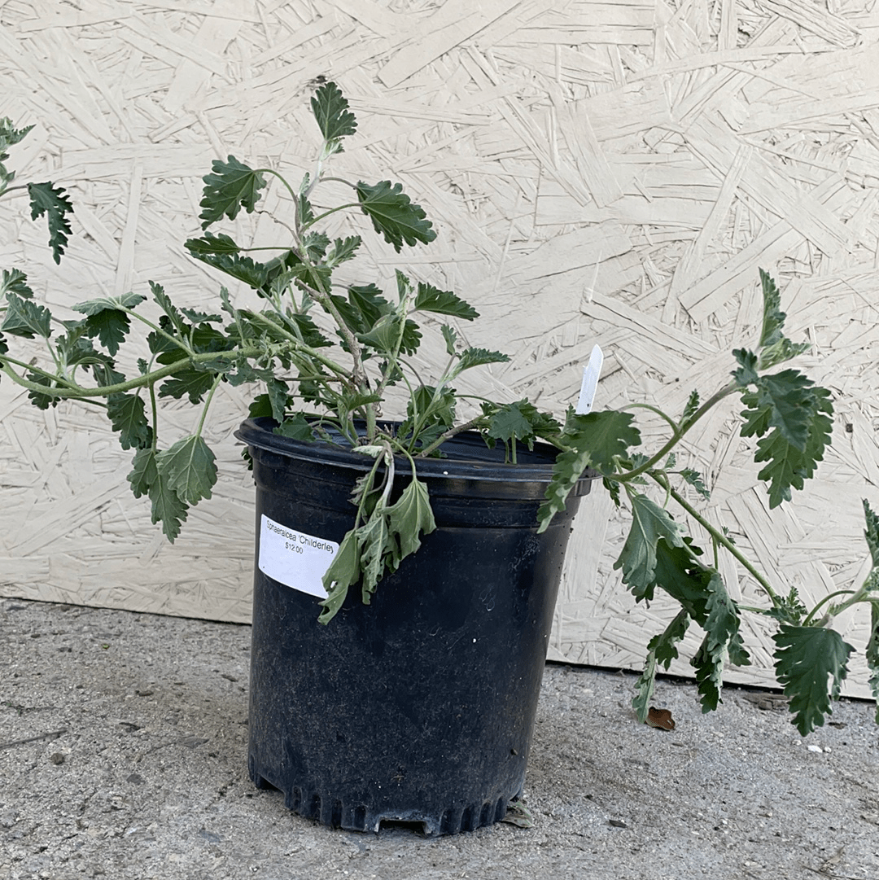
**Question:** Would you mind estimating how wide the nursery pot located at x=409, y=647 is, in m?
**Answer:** 0.174 metres

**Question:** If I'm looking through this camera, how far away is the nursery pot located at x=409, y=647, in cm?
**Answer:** 64.4 centimetres

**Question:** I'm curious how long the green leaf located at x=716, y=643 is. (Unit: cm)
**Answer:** 6.0 centimetres

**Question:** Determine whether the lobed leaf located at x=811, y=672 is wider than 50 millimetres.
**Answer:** No

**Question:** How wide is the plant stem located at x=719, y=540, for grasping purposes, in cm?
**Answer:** 0.4 centimetres

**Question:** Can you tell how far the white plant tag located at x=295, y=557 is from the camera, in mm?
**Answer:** 657 millimetres

